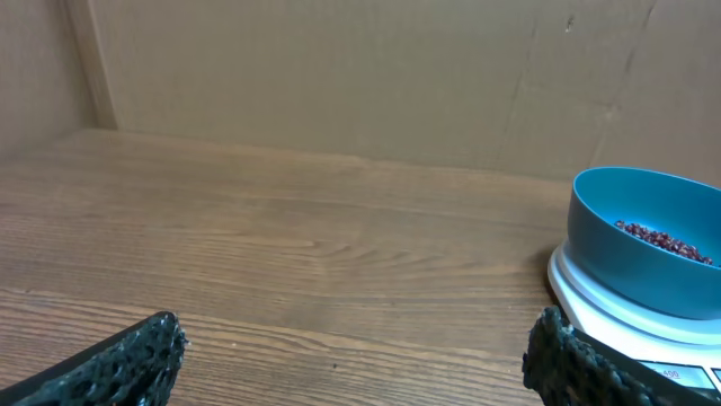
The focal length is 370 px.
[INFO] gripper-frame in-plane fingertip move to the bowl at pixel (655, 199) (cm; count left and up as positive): (-30, -9)
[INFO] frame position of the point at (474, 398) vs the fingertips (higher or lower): lower
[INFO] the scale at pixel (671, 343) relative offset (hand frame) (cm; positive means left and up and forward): (-24, -15, 13)
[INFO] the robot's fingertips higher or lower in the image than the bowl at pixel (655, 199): lower
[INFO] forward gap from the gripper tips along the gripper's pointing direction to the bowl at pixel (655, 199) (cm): 27
